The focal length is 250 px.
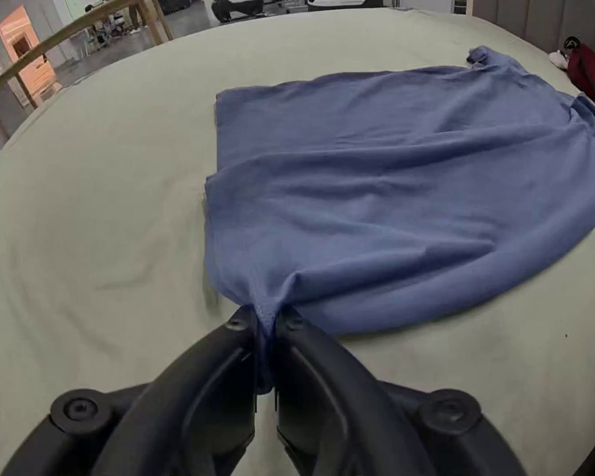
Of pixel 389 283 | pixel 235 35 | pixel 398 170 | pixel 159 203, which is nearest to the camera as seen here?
pixel 389 283

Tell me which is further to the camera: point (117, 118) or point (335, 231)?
point (117, 118)

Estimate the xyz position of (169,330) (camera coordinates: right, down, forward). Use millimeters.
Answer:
(-79, 63, 144)

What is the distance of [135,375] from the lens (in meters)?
0.127

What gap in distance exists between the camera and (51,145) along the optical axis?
316 millimetres

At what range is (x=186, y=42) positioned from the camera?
21.82 inches

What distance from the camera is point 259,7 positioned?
7.724 ft

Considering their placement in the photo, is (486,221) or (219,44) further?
(219,44)

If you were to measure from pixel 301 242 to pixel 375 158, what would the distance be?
86 mm

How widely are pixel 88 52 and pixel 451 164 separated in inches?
281.48

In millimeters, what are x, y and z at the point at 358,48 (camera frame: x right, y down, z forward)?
(127, -341, 374)

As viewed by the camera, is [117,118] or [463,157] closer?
[463,157]

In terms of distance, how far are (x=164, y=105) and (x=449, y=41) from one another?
0.644m

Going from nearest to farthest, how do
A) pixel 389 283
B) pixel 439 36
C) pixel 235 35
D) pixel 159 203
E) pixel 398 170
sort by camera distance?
pixel 389 283, pixel 398 170, pixel 159 203, pixel 439 36, pixel 235 35

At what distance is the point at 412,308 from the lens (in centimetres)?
12.7

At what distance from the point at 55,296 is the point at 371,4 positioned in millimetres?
2711

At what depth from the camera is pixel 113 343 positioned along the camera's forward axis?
13.7 centimetres

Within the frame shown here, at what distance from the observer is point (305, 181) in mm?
173

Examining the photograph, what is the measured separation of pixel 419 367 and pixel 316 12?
37.77 inches

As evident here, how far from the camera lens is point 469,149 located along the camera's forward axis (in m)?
0.180

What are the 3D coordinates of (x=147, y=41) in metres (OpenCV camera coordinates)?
(-2.505, -3.302, 2.884)

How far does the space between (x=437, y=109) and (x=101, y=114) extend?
21.65 inches

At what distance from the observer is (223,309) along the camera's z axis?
0.151m
